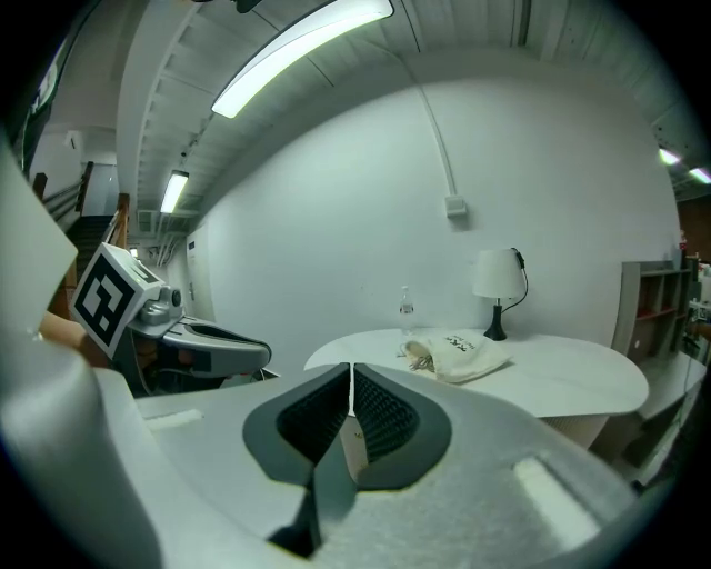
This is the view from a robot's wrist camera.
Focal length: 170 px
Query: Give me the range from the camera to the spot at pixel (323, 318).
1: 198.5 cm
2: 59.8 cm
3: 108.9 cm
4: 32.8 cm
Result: 3
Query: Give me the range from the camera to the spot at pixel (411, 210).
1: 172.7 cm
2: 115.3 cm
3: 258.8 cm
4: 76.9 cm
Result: 4
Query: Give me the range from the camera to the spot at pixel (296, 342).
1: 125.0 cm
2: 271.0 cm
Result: 1
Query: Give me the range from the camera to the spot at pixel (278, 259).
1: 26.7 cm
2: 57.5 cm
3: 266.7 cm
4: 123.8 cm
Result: 4
